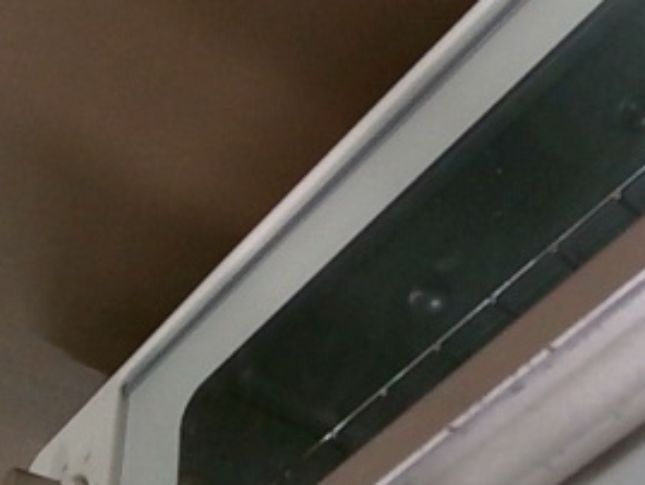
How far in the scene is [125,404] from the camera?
33.1cm

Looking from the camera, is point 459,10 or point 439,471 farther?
point 459,10

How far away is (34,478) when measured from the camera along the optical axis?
12.63 inches

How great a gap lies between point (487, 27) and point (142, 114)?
11.6 centimetres

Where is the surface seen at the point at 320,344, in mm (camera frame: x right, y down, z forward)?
(0, 34, 308)

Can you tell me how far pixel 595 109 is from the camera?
26.3cm

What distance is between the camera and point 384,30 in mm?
303

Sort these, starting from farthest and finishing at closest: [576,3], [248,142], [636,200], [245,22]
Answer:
[248,142]
[245,22]
[636,200]
[576,3]

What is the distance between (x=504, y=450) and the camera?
0.466ft

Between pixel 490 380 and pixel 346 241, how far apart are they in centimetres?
14.1

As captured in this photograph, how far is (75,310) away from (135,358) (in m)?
0.036

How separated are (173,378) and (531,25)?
16.1 cm

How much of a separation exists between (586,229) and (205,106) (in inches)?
5.14

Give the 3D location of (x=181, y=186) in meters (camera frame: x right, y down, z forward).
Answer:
(-0.048, -0.019, 0.332)

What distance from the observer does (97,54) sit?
11.75 inches

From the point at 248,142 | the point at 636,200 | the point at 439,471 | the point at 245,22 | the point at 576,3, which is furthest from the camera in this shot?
the point at 248,142

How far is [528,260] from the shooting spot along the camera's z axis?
29.4 cm

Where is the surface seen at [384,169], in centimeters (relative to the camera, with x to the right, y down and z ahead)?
(1.9, -2.2, 28.0)

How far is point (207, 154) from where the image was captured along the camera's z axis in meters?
0.325

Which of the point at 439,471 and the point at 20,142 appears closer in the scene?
the point at 439,471

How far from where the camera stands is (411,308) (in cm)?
30.8

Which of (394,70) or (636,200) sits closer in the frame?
(636,200)
